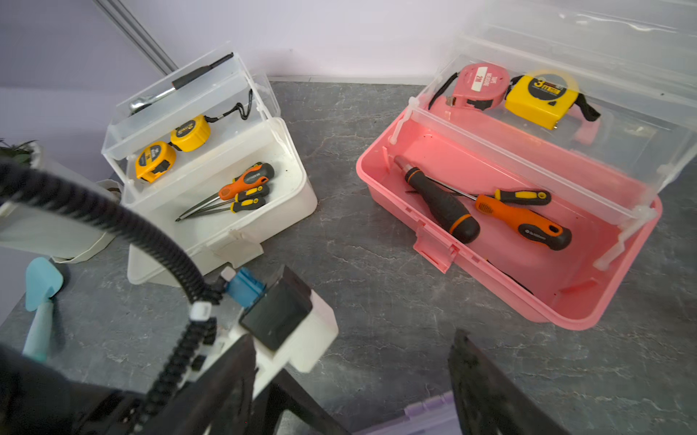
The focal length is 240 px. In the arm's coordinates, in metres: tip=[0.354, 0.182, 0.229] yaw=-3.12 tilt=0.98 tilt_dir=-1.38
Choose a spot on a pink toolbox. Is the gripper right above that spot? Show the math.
Pink toolbox: pixel (502, 284)
Where the gripper would land: (395, 353)
Error right in the image ≈ 0.108 m
Error up in the image ≈ 0.053 m
Image right, in the arm's axes = (cos(yaw), sin(yaw)) = (cos(-3.12), sin(-3.12)) = (-1.000, -0.022)
Image up, in the arm's axes = (-sin(yaw), cos(yaw)) = (0.022, -1.000)
Move = error right × image right + error up × image up = 0.108 × (-1.000, -0.022) + 0.053 × (0.022, -1.000) = (-0.107, -0.055) m
Goal = tip + move = (0.354, 0.182) + (-0.107, -0.055) = (0.247, 0.127) m
Length of the move = √((-0.107)² + (-0.055)²) = 0.120 m
Lined up (within 0.02 m)? 0.120 ≥ 0.02, so no
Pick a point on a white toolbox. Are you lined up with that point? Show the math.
White toolbox: pixel (287, 203)
Where the gripper would land: (395, 353)
Error right in the image ≈ -0.125 m
Error up in the image ≈ 0.167 m
Image right, in the arm's axes = (cos(yaw), sin(yaw)) = (cos(-3.12), sin(-3.12)) = (-1.000, -0.022)
Image up, in the arm's axes = (-sin(yaw), cos(yaw)) = (0.022, -1.000)
Move = error right × image right + error up × image up = -0.125 × (-1.000, -0.022) + 0.167 × (0.022, -1.000) = (0.129, -0.164) m
Goal = tip + move = (0.354, 0.182) + (0.129, -0.164) = (0.483, 0.018) m
Length of the move = √(0.129² + (-0.164)²) = 0.209 m
Lined up (within 0.02 m)? 0.209 ≥ 0.02, so no
